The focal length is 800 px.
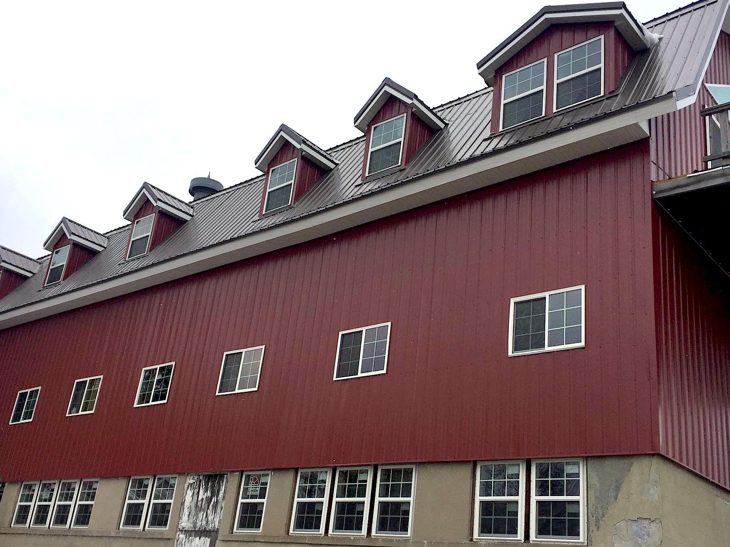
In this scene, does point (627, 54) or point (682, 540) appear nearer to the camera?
point (682, 540)

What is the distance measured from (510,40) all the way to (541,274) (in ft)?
17.7

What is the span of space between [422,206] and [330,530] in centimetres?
676

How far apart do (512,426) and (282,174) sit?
34.6ft

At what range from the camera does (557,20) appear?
1576cm

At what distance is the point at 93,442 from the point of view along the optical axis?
2215cm

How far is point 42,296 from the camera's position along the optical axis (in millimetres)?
27085

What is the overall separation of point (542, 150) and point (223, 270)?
994 centimetres

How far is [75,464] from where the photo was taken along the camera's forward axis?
22300mm

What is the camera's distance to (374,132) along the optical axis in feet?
62.2

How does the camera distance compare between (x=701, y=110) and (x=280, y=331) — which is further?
(x=280, y=331)

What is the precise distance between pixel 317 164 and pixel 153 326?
6.47 metres

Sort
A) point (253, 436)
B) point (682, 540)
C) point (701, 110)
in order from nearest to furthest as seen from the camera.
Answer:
point (682, 540) < point (701, 110) < point (253, 436)

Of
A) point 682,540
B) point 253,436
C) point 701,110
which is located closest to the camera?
point 682,540

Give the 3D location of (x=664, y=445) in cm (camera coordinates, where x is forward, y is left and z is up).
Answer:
(1177, -449, -258)

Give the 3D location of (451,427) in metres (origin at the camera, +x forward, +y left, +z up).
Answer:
(14.09, -1.54, -2.75)

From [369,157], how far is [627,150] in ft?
22.1

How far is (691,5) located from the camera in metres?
16.7

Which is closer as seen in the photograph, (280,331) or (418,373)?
(418,373)

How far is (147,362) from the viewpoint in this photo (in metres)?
21.9

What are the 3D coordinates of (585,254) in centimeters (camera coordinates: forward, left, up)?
(1345, -375, 32)

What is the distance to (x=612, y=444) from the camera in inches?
472

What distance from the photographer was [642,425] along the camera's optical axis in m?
11.8
